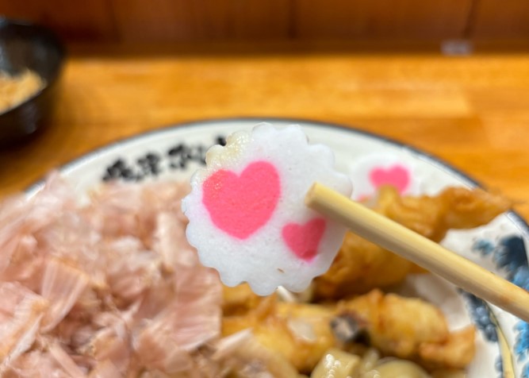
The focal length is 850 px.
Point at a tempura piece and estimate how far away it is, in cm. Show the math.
Location: (370, 314)
Opposite edges: (223, 321), (473, 337)
Apparent span = sqrt((473 - 223)^2 + (337 - 321)^2) = 251 px
Physical span: about 8.5 cm
Distance from the camera = focal length * physical span / apparent span = 850 * 8.5 / 251 = 28.8 cm
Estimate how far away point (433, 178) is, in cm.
34.6
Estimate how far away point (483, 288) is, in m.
0.233
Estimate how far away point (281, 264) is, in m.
0.250
